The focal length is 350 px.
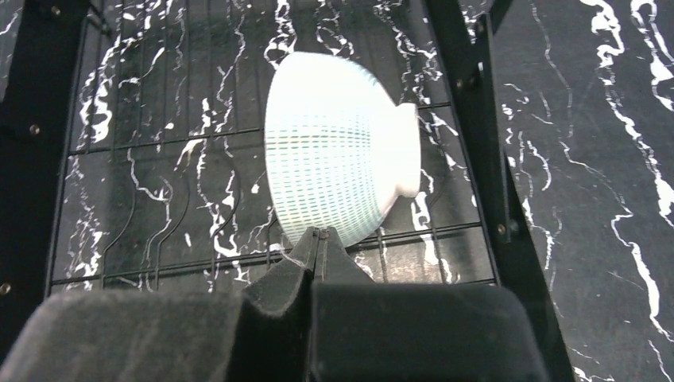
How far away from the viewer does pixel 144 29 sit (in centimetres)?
30.5

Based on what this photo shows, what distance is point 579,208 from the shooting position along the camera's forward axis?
24.6cm

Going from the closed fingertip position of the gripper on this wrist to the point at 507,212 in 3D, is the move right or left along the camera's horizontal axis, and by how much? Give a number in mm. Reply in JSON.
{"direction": "right", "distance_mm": 97}

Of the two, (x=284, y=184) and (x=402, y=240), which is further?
(x=402, y=240)

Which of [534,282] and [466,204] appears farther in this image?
[466,204]

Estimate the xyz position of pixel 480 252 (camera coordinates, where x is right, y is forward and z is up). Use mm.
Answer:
(99, 238, -40)

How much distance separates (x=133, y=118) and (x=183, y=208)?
9.2 cm

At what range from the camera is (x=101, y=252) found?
9.58 inches

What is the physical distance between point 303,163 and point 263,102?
0.153 meters

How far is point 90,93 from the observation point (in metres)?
0.285

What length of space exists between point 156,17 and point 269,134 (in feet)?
0.834

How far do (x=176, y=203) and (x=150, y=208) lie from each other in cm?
2.0

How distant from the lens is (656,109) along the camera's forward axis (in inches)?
10.59

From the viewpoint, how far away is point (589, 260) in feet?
0.771

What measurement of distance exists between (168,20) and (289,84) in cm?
23.5

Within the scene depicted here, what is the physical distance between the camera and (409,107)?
17.1cm

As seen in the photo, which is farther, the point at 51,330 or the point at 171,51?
the point at 171,51

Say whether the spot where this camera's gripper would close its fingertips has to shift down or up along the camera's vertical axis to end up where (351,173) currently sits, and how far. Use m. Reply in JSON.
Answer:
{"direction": "up", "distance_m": 0.027}

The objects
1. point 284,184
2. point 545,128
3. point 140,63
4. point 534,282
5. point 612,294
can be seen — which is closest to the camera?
point 284,184

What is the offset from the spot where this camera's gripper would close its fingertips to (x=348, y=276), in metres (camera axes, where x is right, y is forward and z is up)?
(0.011, -0.060, -0.004)

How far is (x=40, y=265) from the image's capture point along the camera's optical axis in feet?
0.666

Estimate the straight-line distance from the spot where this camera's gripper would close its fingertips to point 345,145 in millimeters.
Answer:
41

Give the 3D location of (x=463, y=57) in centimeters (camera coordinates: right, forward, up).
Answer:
(7.7, 21.0, 8.4)

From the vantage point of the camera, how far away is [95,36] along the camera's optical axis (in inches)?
11.93

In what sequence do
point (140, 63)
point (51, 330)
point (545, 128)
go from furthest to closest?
point (140, 63), point (545, 128), point (51, 330)

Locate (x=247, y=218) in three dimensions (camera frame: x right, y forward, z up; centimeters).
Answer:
(-6.5, 24.9, -1.7)

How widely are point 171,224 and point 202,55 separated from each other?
148 millimetres
